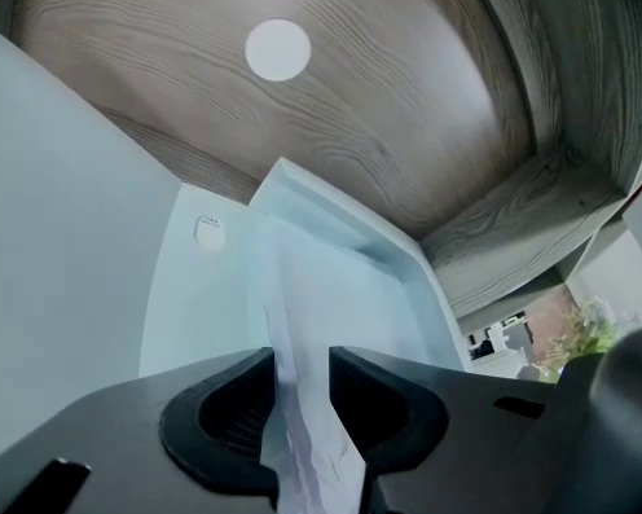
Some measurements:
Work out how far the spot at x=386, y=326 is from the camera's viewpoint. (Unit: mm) The spot at x=386, y=326 sits about 193 millimeters away.
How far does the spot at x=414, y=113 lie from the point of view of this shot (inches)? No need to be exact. 6 inches, roughly.
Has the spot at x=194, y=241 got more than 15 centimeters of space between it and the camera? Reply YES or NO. NO
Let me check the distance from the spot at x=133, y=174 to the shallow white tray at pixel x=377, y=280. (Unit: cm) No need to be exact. My estimate is 24 centimeters.
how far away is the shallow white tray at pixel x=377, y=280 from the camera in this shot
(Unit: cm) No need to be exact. Around 22 centimeters.
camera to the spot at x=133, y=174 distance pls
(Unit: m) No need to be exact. It's 0.08 meters away.
